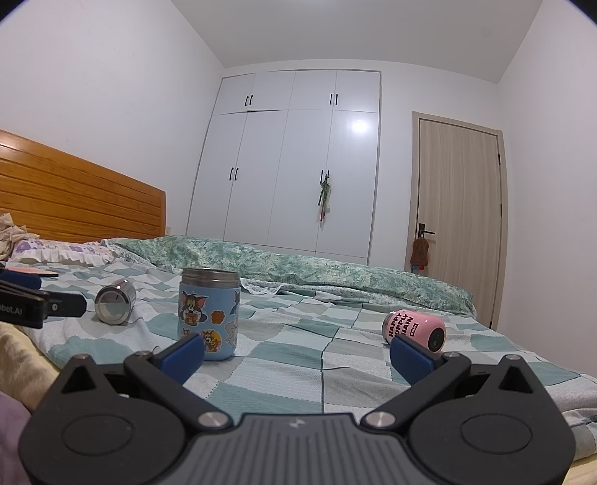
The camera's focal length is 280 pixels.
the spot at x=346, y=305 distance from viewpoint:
97 cm
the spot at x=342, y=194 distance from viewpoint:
230 cm
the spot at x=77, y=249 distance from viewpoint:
97 cm
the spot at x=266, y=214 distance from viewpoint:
243 cm
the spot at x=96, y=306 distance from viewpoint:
35 cm
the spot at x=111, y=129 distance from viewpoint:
154 cm
